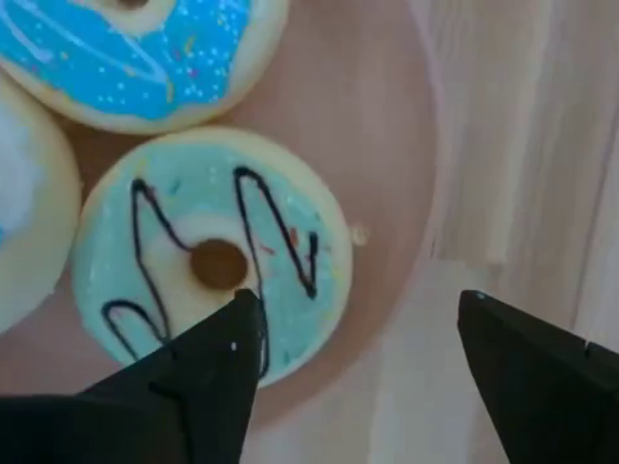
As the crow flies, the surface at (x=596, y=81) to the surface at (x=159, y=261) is 17 cm.
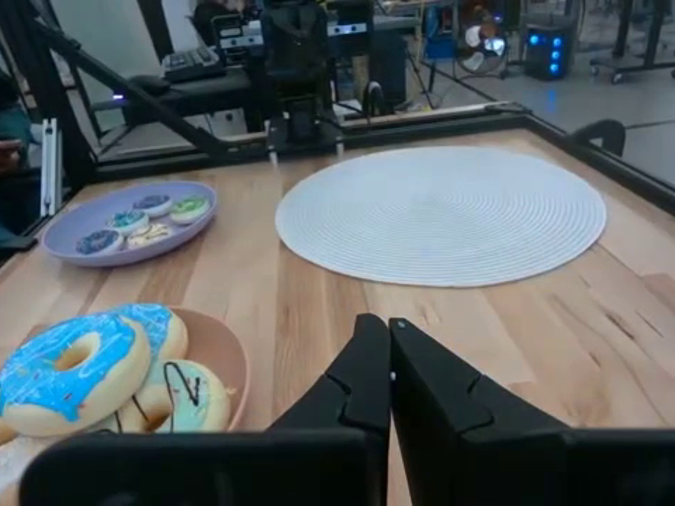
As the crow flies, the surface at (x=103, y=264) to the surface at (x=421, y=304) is 32 cm.
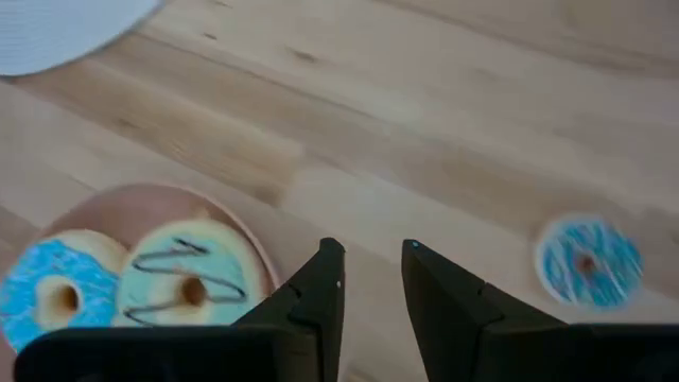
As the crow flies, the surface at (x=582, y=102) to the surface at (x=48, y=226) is 37 cm.
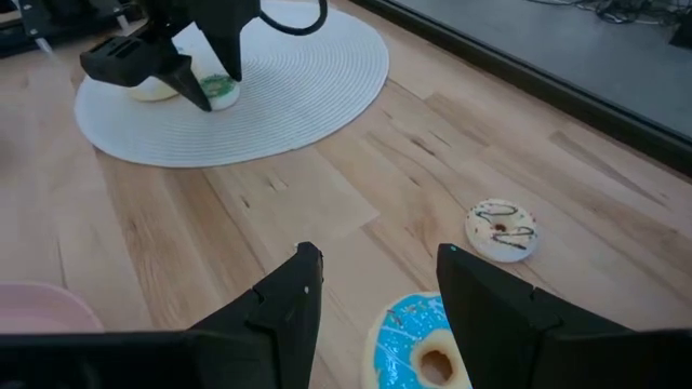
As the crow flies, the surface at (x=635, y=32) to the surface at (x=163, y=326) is 240 cm.
